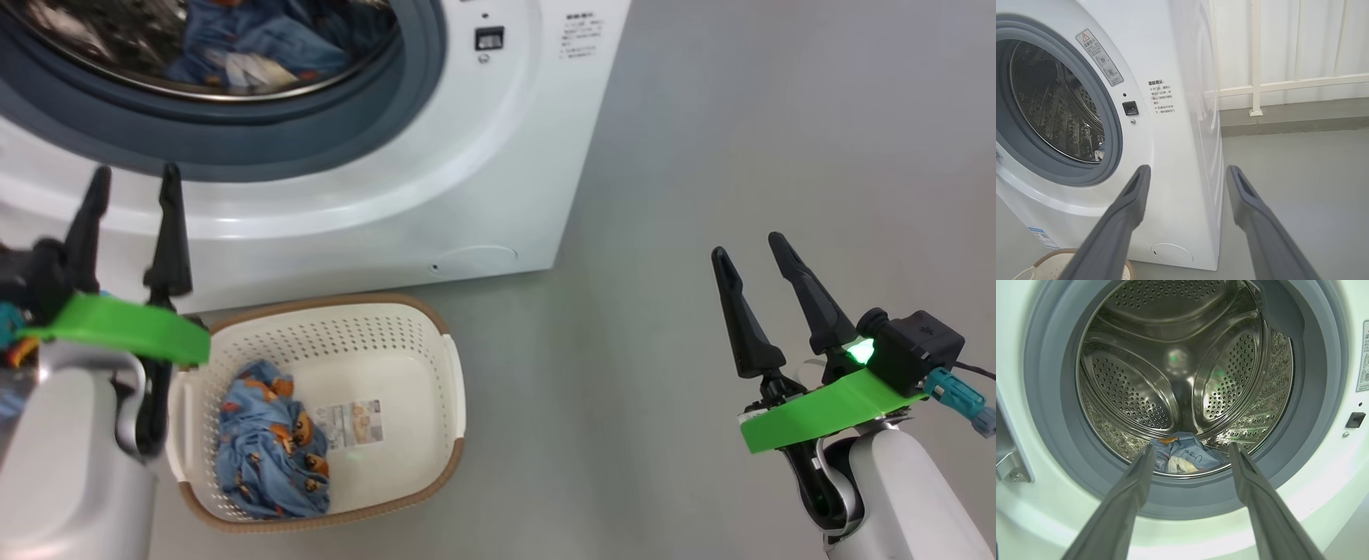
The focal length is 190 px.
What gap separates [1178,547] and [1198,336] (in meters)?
0.412

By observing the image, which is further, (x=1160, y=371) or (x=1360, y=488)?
(x=1160, y=371)

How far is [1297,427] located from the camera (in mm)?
237

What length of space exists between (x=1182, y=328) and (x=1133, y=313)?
0.341 ft

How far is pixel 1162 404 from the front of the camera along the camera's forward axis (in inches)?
19.90

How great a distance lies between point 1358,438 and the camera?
0.230 m

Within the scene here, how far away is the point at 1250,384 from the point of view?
519 millimetres

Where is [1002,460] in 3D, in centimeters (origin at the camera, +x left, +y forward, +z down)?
(16.0, 17.3, 3.6)

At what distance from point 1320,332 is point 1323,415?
0.095 m

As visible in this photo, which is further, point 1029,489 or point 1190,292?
point 1190,292

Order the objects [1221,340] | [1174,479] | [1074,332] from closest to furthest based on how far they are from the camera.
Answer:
[1074,332]
[1174,479]
[1221,340]

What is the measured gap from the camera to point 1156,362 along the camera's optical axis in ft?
1.470

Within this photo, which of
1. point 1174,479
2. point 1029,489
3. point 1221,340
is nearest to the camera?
point 1029,489

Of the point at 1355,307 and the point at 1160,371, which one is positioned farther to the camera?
the point at 1160,371

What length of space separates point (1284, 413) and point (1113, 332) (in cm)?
37.5

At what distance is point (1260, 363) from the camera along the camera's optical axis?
49.1 cm

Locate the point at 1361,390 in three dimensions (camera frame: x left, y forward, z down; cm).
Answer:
(-20.5, 19.7, -3.4)

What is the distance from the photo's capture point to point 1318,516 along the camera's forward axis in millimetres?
285

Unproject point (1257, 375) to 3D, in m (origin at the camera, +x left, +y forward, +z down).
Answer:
(-0.205, 0.506, -0.122)

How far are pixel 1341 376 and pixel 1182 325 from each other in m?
0.326

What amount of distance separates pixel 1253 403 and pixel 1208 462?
25.1 cm

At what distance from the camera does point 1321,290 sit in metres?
0.140

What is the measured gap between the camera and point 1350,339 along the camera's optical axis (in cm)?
16.7
